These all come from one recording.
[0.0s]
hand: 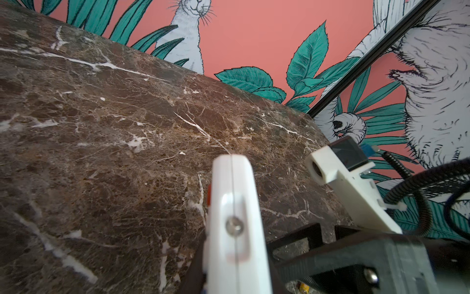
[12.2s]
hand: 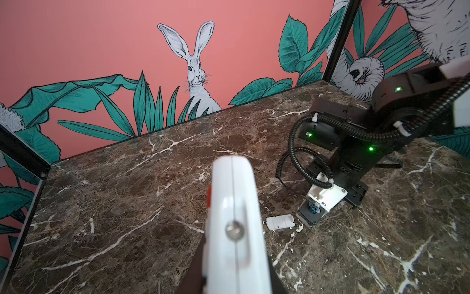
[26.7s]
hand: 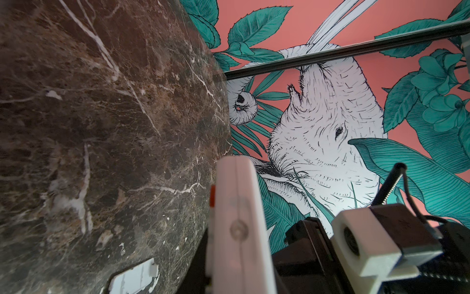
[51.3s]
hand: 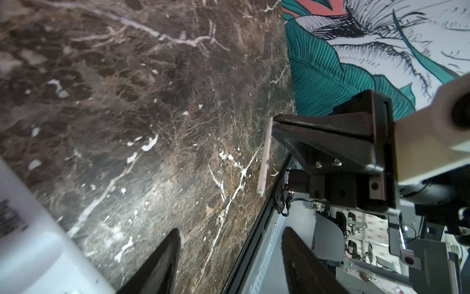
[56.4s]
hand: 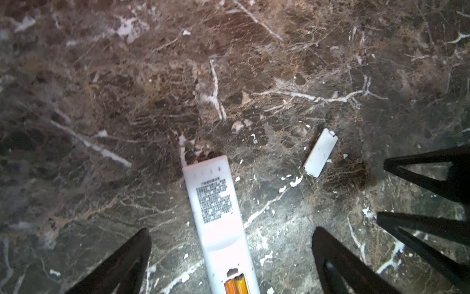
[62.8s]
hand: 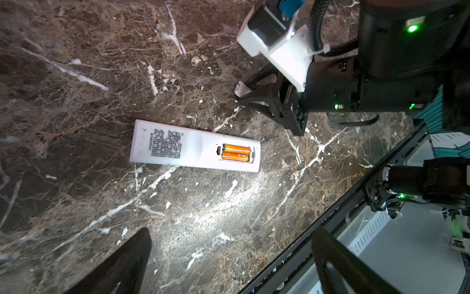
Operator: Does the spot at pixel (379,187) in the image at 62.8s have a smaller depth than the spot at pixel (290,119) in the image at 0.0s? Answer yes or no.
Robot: yes
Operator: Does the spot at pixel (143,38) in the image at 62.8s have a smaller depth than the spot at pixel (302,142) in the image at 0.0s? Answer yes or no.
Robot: yes
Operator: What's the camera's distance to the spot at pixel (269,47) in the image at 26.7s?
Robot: ~65.8 cm
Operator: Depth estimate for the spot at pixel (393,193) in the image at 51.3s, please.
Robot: ~13.0 cm
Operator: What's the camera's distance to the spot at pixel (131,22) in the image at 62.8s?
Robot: ~22.1 cm
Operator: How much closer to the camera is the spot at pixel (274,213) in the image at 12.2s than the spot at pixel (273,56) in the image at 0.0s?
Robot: 15.3 cm
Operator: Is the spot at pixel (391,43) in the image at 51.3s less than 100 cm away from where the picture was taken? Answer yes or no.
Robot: yes
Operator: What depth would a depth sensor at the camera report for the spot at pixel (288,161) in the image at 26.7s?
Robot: ~76.6 cm
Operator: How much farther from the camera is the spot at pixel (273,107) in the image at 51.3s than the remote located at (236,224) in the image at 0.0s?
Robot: 38.0 cm
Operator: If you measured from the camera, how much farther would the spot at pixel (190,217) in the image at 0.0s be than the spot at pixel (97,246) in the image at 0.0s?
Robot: ~5.8 cm
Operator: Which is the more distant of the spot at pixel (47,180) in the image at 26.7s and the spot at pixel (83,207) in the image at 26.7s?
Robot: the spot at pixel (83,207) in the image at 26.7s
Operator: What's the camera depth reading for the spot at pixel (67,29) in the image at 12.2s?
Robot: ~38.1 cm
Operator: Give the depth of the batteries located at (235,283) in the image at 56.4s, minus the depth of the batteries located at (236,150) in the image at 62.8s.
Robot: -7.9 cm
